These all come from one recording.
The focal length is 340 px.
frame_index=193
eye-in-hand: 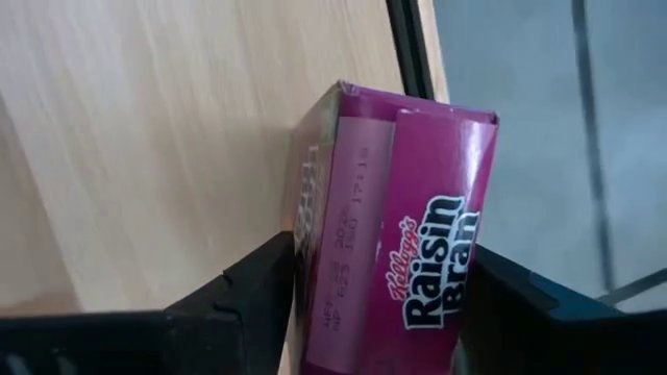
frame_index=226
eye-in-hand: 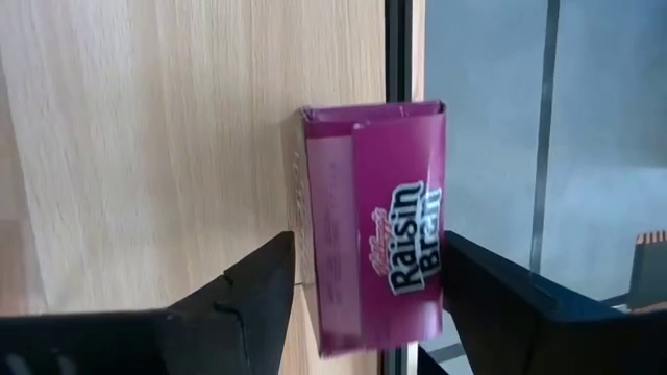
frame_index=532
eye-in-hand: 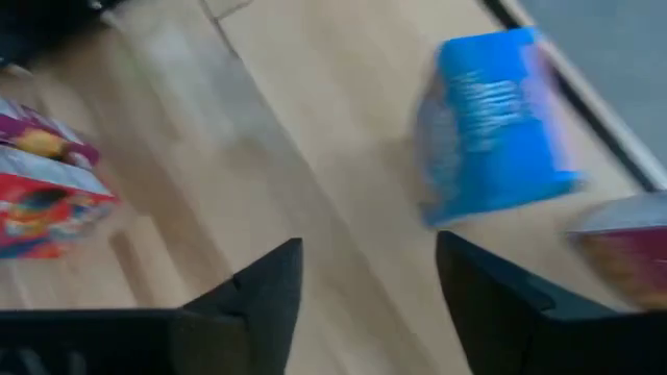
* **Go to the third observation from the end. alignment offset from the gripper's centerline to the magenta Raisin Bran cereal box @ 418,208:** 0 inches right, 1 inch up
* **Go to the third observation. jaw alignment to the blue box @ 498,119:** 2 inches right, 1 inch up
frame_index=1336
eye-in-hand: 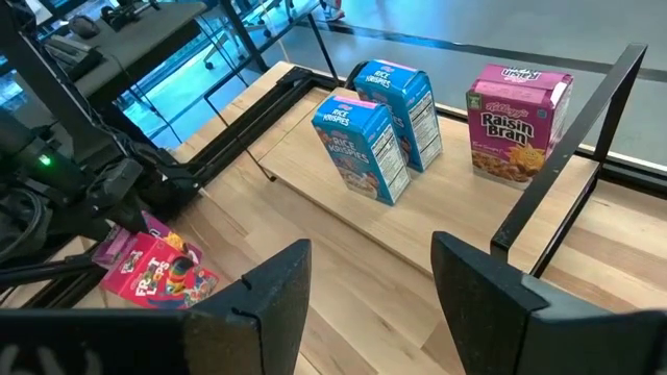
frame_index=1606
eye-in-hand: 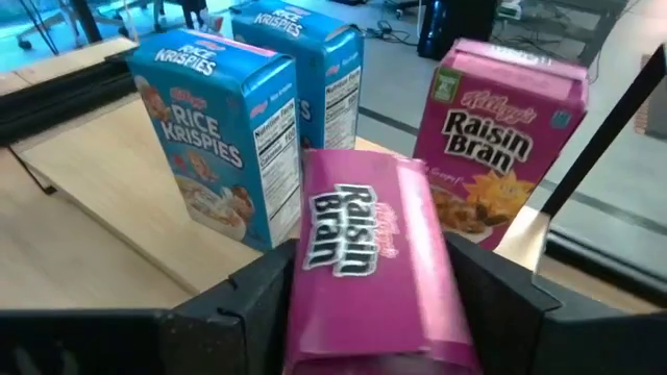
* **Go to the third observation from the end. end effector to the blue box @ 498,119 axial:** 1 inch
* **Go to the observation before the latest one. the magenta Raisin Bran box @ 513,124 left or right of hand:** right
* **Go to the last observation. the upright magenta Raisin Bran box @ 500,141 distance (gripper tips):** 4 inches
